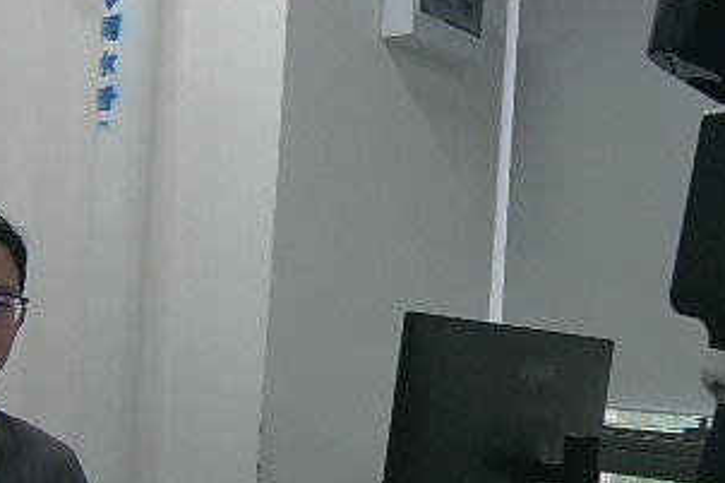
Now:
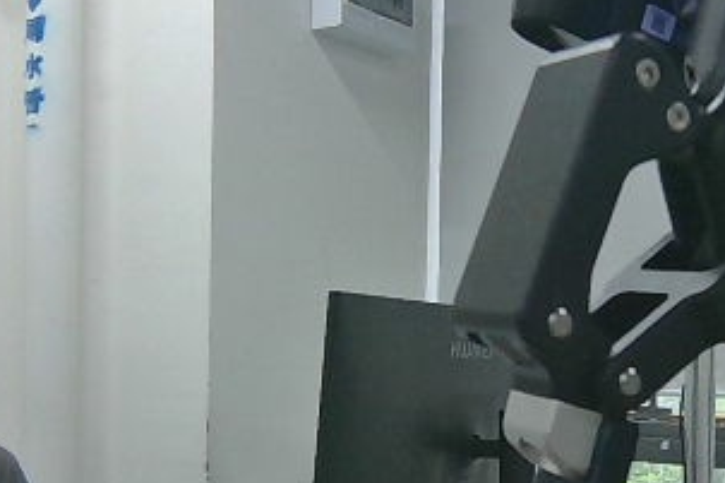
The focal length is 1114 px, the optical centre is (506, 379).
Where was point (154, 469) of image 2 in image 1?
[206, 469]
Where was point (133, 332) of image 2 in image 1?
[192, 332]
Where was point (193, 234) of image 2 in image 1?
[256, 237]
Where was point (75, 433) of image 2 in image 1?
[130, 429]
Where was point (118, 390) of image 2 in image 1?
[175, 388]
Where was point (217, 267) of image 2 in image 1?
[278, 271]
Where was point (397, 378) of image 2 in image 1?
[466, 400]
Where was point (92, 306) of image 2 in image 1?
[153, 303]
